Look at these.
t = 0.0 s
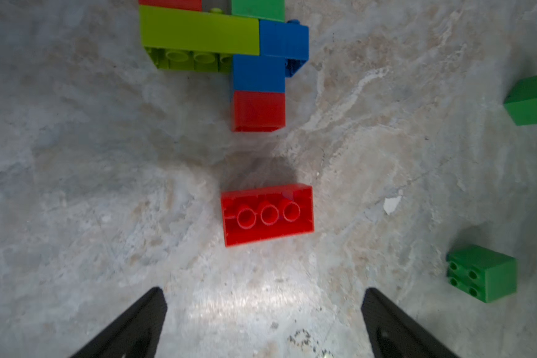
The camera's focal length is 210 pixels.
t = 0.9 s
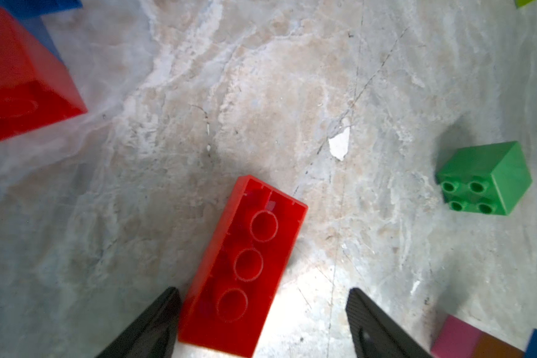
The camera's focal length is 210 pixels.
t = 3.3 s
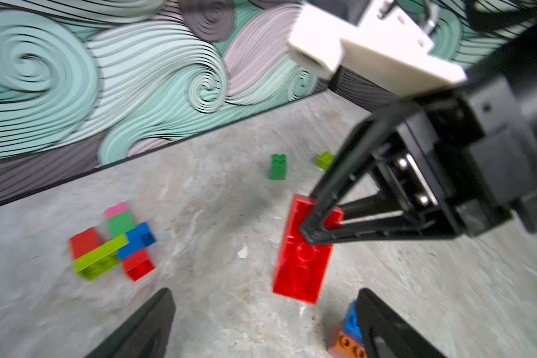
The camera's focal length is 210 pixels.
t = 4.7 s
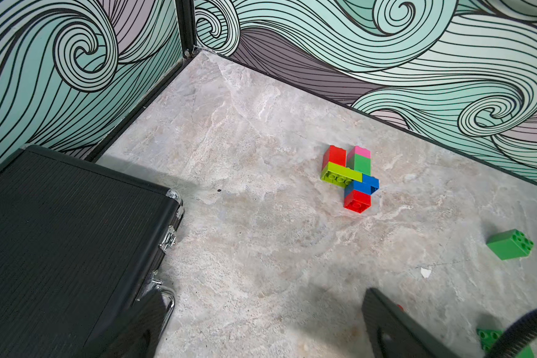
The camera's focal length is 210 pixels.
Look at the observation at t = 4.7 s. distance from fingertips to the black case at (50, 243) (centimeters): 25
